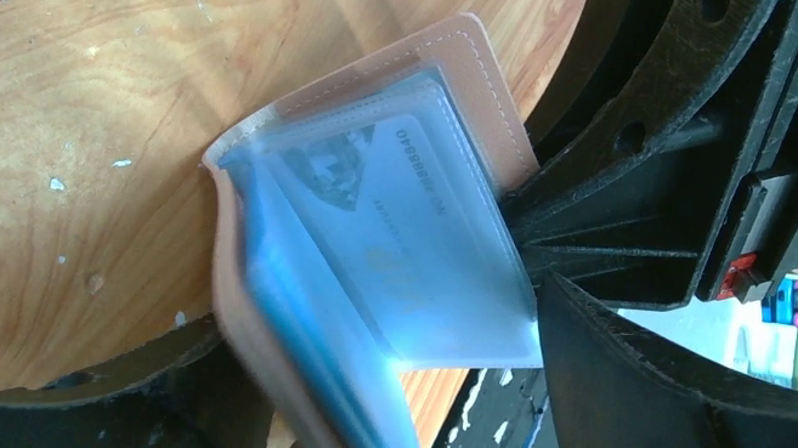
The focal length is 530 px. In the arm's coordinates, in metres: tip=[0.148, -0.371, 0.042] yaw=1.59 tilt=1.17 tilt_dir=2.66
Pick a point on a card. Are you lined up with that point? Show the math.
Card: pixel (384, 187)
Going straight down, the gripper lands at: (416, 282)
Offset right in the picture ≈ -0.024 m
Offset up in the picture ≈ 0.024 m
Picture right, in the arm's axes = (cos(yaw), sin(yaw)) = (cos(1.59), sin(1.59)) = (-0.019, 1.000)
Picture up, in the arm's axes = (-sin(yaw), cos(yaw)) = (-1.000, -0.019)
Move = offset right · picture right + offset up · picture up = -0.024 · (-0.019, 1.000) + 0.024 · (-1.000, -0.019) = (-0.024, -0.024) m
Target = tip + move = (0.148, -0.371) + (-0.024, -0.024) = (0.124, -0.395) m
Distance to move = √((-0.024)² + (-0.024)²) = 0.034 m
Lined up (within 0.02 m)? 0.034 ≥ 0.02, so no
